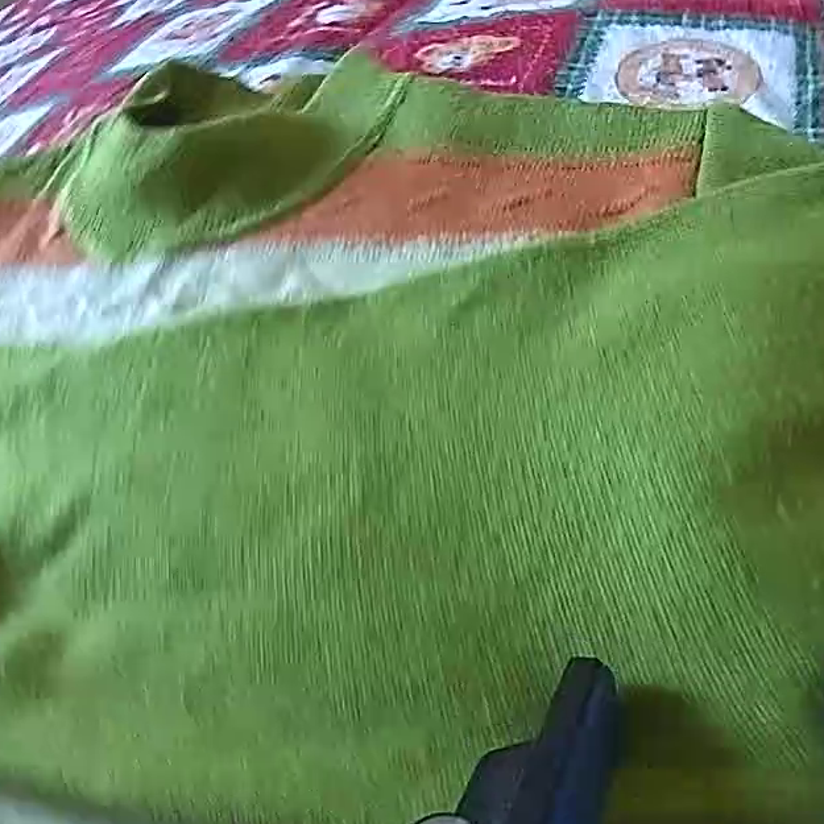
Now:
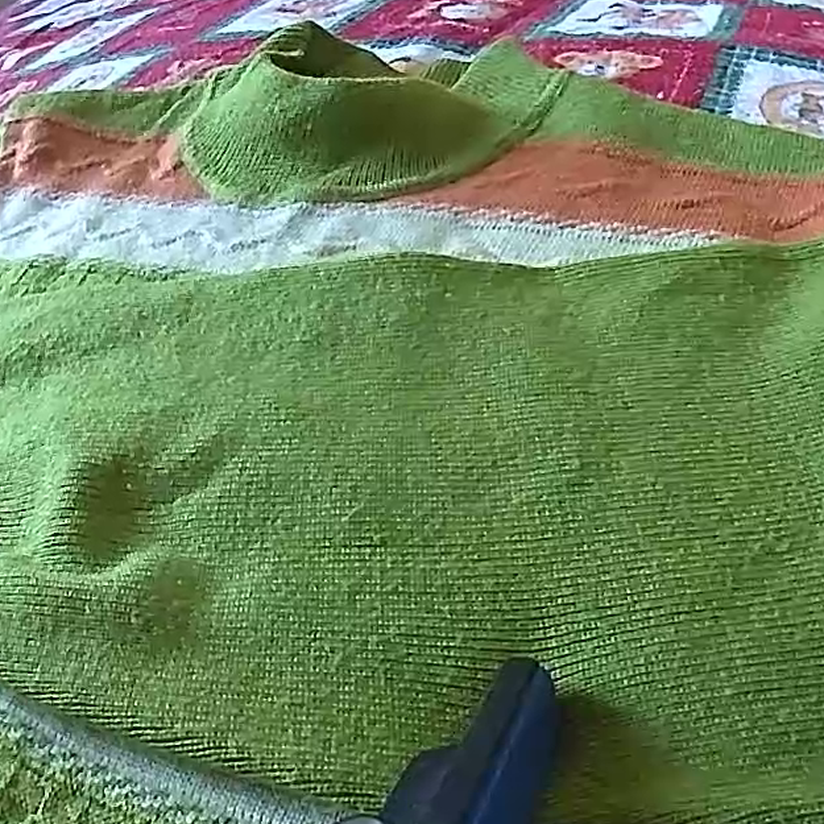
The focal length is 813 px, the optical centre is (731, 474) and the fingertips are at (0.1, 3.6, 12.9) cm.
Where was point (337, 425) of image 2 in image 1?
[162, 483]
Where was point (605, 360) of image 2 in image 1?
[397, 387]
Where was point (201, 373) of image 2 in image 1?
[62, 447]
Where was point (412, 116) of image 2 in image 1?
[255, 153]
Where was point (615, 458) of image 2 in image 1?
[395, 486]
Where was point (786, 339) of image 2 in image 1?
[576, 341]
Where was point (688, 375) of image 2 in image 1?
[474, 390]
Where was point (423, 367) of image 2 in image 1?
[238, 415]
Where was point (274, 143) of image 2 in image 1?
[135, 200]
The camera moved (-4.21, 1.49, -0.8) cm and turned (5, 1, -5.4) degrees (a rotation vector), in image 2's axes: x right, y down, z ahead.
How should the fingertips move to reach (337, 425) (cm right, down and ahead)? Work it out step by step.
Match in image 1: (162, 483)
Lens distortion: too large to triangulate
Depth by eye ≈ 13.8 cm
Right of the camera ≈ -7.3 cm
Down from the camera ≈ -0.9 cm
From the fingertips = (right, down, depth) - fingertips = (-7.3, -0.9, 13.8) - (0.1, 3.6, 12.9) = (-7.4, -4.5, 0.9) cm
Is that point where the fingertips would close? no
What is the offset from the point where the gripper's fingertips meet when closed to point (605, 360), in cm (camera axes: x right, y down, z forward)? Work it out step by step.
Match in image 1: (397, 387)
Lens distortion: too large to triangulate
Depth by eye ≈ 15.6 cm
Right of the camera = (x - centre x) × depth / focal length = (605 - 731) × 15.6 / 813 = -2.4 cm
Down from the camera = (y - centre y) × depth / focal length = (360 - 474) × 15.6 / 813 = -2.2 cm
From the fingertips = (right, down, depth) - fingertips = (-2.4, -2.2, 15.6) - (0.1, 3.6, 12.9) = (-2.5, -5.8, 2.7) cm
Is that point where the fingertips would close? no
